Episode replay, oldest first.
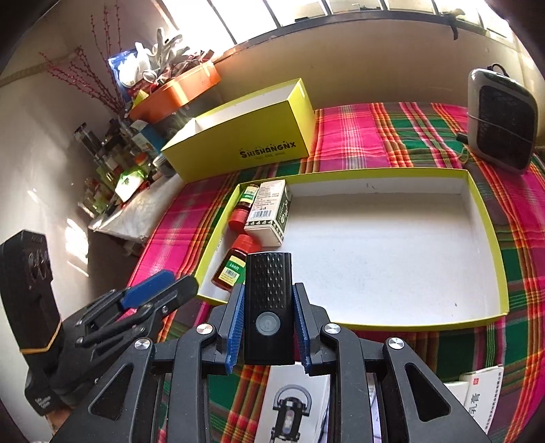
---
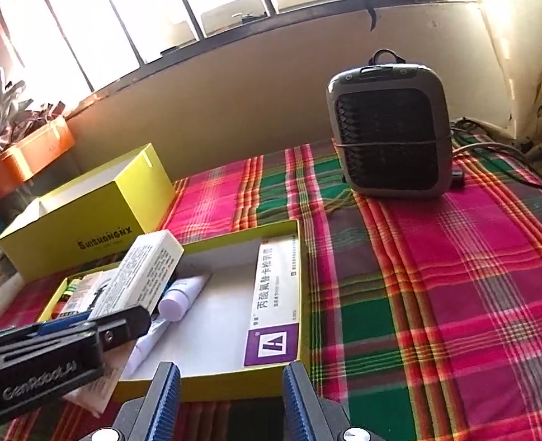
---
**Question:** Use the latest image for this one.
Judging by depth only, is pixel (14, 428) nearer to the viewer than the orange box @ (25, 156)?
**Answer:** Yes.

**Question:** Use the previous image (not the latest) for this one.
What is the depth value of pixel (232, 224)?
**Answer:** 23.3cm.

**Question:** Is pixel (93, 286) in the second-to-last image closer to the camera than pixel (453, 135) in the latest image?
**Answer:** No.

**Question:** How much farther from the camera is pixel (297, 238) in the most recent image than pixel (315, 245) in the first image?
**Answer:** 6.6cm.

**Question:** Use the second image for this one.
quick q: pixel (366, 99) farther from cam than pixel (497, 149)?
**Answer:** No.

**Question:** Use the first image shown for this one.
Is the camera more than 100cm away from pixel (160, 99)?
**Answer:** No.

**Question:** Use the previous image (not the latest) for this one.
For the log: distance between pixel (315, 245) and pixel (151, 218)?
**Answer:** 36.0cm.

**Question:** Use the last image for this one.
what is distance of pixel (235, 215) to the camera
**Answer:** 41.4cm.

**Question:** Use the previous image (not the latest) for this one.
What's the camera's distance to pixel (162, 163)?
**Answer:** 47.4cm.

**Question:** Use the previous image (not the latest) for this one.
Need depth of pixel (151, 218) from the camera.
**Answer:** 40.1cm.

